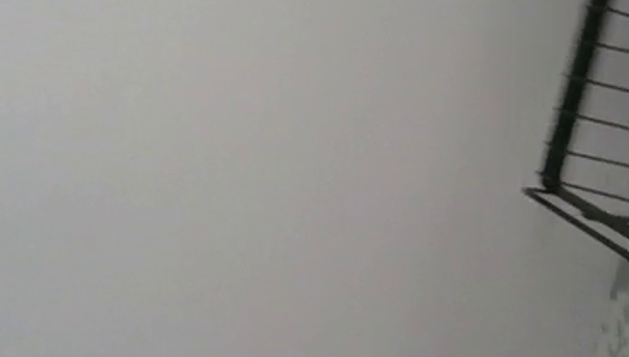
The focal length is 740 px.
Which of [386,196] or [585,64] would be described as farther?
[386,196]

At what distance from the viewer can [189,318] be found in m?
0.66

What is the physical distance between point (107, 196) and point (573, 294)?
471 millimetres

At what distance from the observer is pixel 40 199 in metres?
0.60

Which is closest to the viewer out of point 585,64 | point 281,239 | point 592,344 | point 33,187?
point 585,64

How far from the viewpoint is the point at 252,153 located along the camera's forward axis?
2.053 feet

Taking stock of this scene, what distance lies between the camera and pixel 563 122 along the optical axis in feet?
1.59

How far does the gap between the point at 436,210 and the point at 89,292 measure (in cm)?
30.7

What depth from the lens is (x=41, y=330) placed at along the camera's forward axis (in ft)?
2.06

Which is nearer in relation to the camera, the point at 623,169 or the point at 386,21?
the point at 386,21

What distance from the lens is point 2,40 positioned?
0.56 meters

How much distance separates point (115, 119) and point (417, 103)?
0.25 meters

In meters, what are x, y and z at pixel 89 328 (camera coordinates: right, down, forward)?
(-0.183, 0.124, 0.637)

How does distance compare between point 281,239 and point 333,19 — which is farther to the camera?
point 281,239

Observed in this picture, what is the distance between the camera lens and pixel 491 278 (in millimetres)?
722

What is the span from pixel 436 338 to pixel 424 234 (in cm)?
11.5

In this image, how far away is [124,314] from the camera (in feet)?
2.10

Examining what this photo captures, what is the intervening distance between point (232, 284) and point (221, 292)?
11mm

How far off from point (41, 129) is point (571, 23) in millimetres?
460

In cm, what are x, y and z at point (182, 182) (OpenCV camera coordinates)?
(-10.5, 0.3, 62.0)

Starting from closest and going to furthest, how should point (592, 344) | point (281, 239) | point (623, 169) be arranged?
point (281, 239), point (623, 169), point (592, 344)

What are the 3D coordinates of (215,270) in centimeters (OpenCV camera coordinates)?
(-8.3, 7.8, 64.8)

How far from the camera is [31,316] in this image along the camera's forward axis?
0.62m
